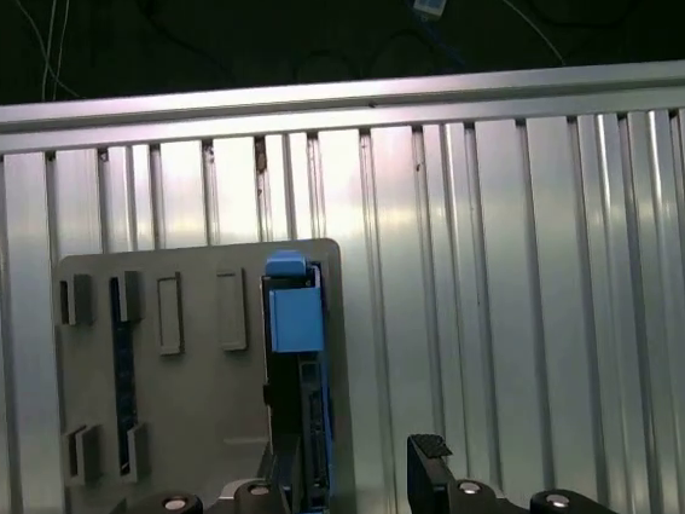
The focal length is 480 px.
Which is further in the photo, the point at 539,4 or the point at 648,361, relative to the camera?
the point at 539,4

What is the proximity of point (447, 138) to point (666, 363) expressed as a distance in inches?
9.41

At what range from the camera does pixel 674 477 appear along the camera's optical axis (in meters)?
0.36

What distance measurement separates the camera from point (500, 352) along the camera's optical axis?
36.3cm

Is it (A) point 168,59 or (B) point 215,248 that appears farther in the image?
(A) point 168,59

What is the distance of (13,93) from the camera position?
1.19 metres

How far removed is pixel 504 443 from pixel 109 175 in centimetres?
36.1

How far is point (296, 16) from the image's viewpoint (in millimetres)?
1211

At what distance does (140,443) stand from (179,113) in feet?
0.80

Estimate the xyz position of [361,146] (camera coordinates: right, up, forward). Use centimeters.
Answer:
(1.5, 8.5, 37.3)

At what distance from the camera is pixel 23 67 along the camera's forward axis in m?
1.20

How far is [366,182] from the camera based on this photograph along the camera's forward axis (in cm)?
37.0

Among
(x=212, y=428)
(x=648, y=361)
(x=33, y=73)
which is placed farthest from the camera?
(x=33, y=73)

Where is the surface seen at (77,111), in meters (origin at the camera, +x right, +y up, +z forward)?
(-0.201, 0.110, 0.357)

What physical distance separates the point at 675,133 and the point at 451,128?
7.01 inches

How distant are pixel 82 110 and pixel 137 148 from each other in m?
0.05

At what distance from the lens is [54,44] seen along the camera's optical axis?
3.931 ft

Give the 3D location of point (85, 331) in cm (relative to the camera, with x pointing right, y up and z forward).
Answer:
(-18.9, -5.5, 34.3)

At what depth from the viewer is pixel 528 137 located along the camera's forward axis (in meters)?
0.37

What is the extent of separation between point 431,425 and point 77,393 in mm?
262

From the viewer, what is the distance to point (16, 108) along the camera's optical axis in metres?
0.36

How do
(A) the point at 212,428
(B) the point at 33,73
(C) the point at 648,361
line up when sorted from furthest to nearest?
(B) the point at 33,73 > (C) the point at 648,361 > (A) the point at 212,428
